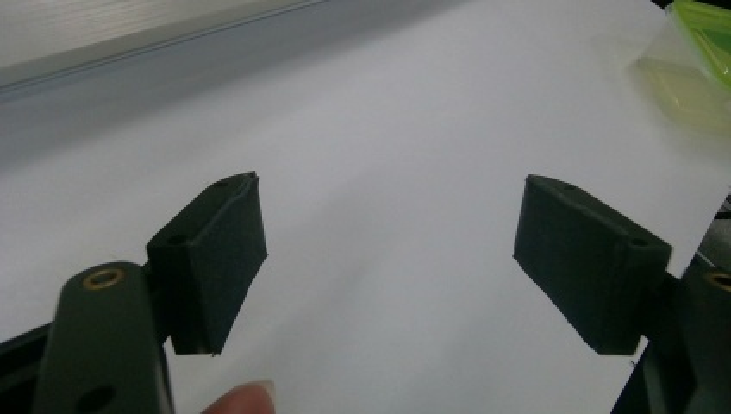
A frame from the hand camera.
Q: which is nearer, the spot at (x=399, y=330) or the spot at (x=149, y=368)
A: The spot at (x=149, y=368).
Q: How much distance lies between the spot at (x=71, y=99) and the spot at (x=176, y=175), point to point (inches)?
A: 3 inches.
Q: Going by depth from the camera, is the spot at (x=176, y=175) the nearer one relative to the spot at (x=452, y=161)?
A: Yes.
